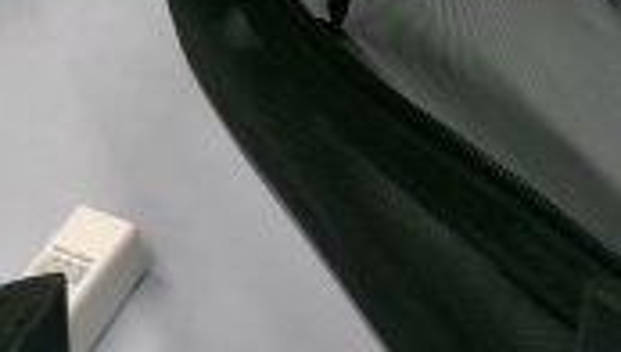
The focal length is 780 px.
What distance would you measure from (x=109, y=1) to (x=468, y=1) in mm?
137

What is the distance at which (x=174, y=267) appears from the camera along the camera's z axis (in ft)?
0.702

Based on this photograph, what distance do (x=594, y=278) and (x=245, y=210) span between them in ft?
0.440

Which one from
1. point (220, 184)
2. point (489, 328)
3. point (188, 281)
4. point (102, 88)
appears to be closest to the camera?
point (489, 328)

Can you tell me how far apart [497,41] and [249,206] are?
85 millimetres

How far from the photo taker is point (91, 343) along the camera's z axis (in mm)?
191

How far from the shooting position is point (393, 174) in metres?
0.139

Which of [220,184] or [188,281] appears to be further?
[220,184]

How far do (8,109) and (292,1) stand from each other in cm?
14.1

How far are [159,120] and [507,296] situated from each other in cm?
15.1

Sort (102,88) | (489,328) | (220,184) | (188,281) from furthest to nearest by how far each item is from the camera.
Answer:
(102,88), (220,184), (188,281), (489,328)

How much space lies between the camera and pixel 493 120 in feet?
0.815

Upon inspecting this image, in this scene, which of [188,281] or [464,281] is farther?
[188,281]

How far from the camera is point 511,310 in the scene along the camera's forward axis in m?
0.133

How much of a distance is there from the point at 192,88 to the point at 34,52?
0.061 meters

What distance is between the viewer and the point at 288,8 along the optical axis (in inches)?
6.09

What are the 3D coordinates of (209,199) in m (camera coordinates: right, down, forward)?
(-0.030, 0.007, 0.231)

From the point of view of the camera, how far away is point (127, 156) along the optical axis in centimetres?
24.3

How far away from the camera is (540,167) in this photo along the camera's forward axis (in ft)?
0.770

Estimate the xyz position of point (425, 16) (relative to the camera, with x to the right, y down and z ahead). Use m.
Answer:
(0.035, -0.049, 0.256)

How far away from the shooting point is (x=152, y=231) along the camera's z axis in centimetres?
22.2

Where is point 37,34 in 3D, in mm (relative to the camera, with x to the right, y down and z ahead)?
(-100, -51, 284)
